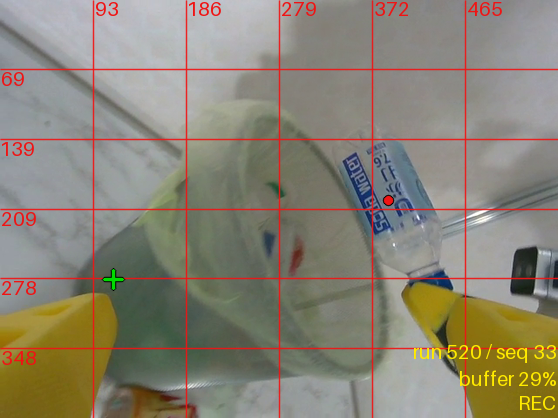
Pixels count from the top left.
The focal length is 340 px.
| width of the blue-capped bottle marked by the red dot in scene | 2.4in |
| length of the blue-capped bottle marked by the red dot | 5.7in |
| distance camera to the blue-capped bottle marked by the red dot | 11.4in |
